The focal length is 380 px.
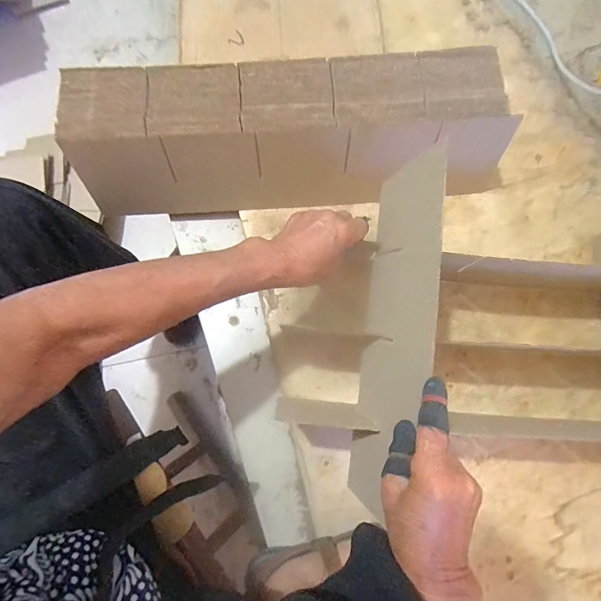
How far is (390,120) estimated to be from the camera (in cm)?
47.4

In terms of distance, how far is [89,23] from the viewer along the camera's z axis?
1029 mm

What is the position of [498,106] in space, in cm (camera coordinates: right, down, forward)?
(25.0, -24.5, 47.9)

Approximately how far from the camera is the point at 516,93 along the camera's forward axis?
2.185 ft

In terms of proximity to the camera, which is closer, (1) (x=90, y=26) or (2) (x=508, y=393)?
(2) (x=508, y=393)

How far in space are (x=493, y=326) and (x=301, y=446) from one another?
0.323 meters

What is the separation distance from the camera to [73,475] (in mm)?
356

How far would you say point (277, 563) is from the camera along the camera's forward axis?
1.447 feet

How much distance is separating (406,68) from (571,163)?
34.3 centimetres

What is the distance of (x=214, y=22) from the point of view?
20.21 inches

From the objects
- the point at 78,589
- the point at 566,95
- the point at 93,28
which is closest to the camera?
the point at 78,589

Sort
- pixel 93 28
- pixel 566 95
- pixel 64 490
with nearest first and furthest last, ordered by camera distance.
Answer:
pixel 64 490 < pixel 566 95 < pixel 93 28

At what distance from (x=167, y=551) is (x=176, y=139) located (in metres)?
0.458

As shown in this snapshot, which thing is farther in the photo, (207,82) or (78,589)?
(207,82)

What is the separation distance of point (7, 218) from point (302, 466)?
435mm

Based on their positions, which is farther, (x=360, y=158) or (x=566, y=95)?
(x=566, y=95)

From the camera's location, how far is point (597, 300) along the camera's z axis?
0.550m

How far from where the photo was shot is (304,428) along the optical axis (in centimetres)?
51.4

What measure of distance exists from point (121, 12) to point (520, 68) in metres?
1.049

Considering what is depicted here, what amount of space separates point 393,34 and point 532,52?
0.246m

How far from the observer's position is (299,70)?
0.490 meters

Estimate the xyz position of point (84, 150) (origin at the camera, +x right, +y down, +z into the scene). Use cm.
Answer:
(-26.4, -18.3, 46.4)

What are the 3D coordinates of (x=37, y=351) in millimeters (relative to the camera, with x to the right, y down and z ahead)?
(-169, 33, 244)
